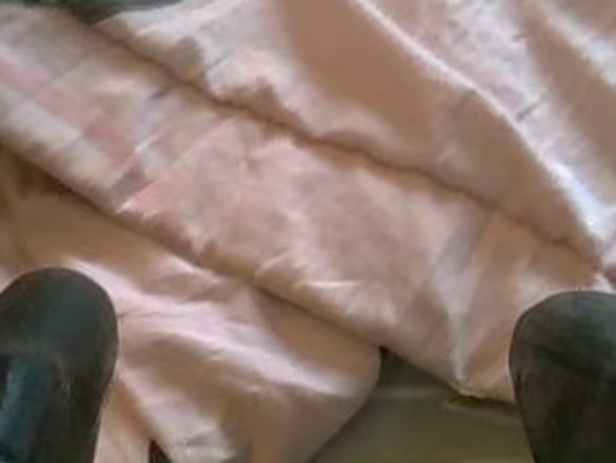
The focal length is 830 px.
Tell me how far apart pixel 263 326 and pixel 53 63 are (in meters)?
0.11

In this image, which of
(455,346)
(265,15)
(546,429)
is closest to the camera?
(546,429)

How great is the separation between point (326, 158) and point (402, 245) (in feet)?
0.12

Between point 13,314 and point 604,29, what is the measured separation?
24.8 cm

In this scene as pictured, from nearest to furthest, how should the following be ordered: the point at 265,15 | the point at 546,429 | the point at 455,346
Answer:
1. the point at 546,429
2. the point at 455,346
3. the point at 265,15

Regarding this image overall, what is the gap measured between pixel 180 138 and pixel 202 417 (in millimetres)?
89

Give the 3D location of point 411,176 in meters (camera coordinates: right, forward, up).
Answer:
(0.032, 0.259, 0.017)

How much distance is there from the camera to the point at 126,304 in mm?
241

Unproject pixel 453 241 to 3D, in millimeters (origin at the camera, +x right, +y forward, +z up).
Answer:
(44, 252, -3)

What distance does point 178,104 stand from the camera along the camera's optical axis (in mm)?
263

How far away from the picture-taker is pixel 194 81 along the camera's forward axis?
0.27 metres

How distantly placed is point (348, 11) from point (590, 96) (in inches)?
3.32

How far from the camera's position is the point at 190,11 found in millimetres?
276

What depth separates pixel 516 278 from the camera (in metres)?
0.25

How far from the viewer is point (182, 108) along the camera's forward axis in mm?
263

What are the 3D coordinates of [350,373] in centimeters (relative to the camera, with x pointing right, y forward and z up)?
(1.2, 24.7, -4.3)

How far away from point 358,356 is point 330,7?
0.395ft

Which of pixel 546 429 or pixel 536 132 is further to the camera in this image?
pixel 536 132

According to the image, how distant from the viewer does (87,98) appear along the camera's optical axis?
0.835 feet

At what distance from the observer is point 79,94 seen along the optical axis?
25.4cm

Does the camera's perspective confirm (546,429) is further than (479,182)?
No

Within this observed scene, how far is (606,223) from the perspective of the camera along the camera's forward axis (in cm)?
25.1
